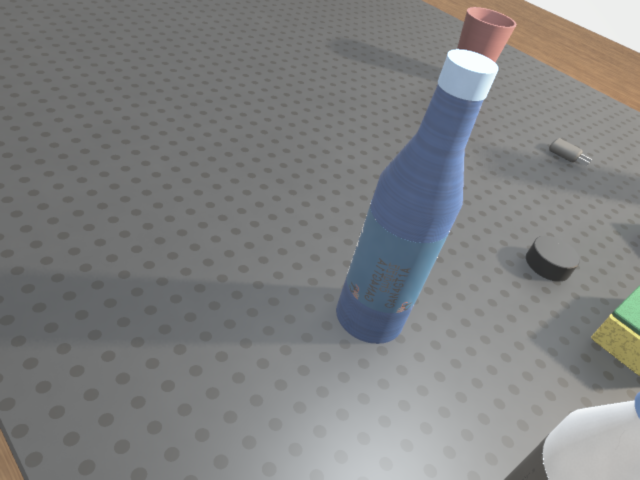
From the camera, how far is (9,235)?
1.435 ft

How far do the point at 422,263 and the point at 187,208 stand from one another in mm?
249

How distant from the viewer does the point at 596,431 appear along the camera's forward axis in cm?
23.9

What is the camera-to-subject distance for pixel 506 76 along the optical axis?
0.940 meters

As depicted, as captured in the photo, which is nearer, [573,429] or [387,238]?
[573,429]

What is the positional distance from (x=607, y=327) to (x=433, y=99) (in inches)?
11.50

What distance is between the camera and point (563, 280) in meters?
0.536

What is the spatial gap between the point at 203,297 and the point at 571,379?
1.046ft

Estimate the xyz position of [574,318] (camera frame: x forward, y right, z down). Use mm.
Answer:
(499, 245, 75)

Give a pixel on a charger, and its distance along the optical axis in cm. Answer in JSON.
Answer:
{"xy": [569, 152], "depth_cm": 73.1}

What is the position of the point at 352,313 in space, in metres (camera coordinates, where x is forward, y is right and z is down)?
(0.418, 0.026, 0.059)

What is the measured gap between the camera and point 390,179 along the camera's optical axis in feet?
1.132

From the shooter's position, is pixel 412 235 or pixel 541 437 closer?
pixel 412 235

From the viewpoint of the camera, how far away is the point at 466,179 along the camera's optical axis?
0.649 metres

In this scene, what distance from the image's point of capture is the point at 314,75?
784mm

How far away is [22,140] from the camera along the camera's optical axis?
534 millimetres

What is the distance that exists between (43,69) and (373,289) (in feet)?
1.714

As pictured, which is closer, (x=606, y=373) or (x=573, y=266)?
(x=606, y=373)
